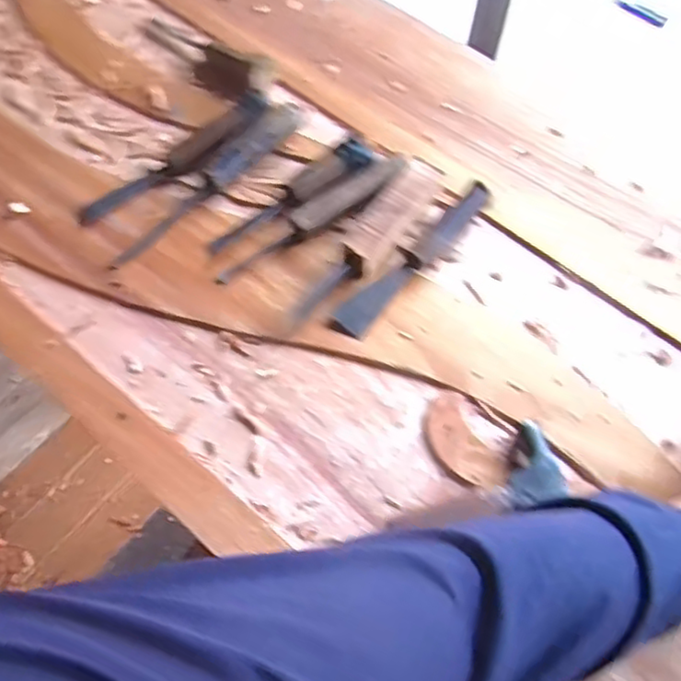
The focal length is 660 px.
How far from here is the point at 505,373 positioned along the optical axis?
585 millimetres

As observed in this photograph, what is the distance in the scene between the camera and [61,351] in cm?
58.6

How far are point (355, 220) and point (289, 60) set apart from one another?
9.57 inches

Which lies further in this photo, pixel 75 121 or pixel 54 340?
pixel 75 121

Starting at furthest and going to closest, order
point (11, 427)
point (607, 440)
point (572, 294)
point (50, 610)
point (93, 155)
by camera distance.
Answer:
point (11, 427) → point (93, 155) → point (572, 294) → point (607, 440) → point (50, 610)

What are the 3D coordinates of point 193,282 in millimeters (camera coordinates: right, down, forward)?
(-138, -55, 623)

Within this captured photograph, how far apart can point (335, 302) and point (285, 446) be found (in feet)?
0.46

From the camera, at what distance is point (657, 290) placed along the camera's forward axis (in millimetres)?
622

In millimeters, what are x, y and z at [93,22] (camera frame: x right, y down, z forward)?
(-287, -369, 769)

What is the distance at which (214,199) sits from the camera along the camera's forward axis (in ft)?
2.16

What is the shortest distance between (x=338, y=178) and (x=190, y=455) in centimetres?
29.6

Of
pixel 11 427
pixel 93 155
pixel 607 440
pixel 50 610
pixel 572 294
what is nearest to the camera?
pixel 50 610

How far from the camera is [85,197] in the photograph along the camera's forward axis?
2.170ft

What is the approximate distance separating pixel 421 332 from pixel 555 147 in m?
0.26

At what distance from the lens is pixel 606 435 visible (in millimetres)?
557

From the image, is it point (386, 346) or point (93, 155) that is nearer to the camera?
point (386, 346)

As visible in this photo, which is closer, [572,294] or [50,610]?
[50,610]

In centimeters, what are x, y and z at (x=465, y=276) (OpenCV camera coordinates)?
(11.9, -6.1, 63.0)

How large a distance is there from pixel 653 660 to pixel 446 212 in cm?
40.8

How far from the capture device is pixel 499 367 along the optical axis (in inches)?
23.10

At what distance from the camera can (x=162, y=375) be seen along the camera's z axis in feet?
1.90

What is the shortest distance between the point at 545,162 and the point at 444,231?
0.15 metres

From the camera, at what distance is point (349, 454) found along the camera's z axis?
555 mm
